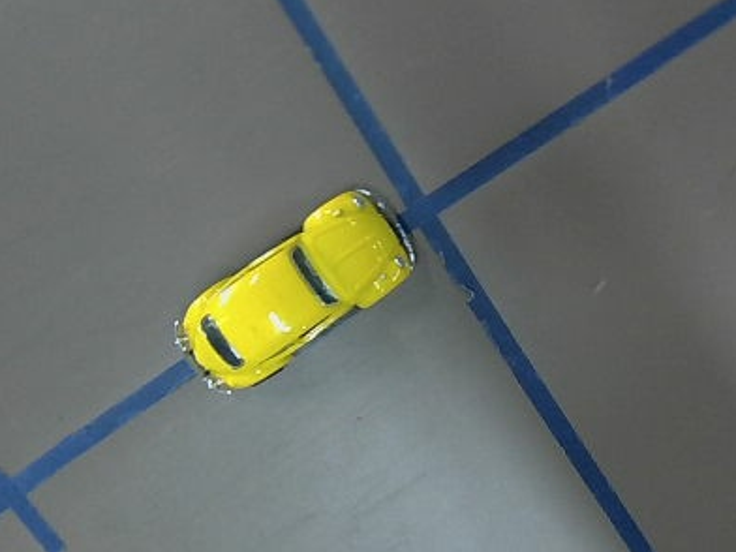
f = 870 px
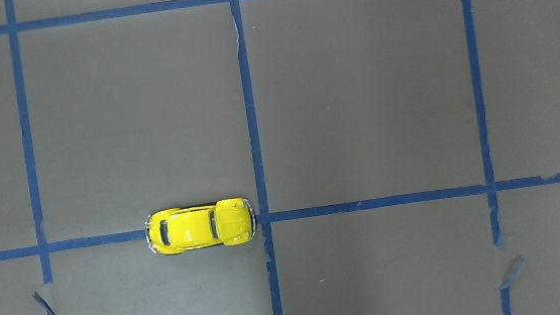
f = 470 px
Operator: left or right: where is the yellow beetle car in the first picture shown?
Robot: Left.
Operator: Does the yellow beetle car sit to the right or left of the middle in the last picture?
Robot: Left.
